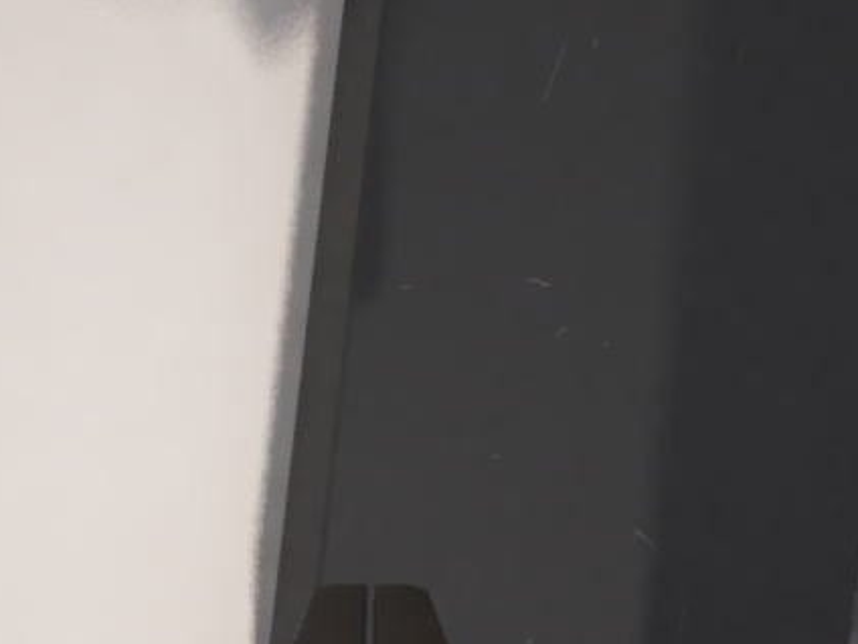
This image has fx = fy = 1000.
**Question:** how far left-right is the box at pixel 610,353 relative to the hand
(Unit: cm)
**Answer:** right: 3.6 cm

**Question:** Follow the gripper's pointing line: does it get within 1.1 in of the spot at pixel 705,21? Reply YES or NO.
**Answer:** NO

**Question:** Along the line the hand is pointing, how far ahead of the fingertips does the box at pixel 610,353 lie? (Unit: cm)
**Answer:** around 4.3 cm

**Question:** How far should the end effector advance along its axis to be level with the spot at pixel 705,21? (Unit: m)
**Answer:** around 0.079 m

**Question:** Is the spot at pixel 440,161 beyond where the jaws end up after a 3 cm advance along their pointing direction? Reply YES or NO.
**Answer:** YES

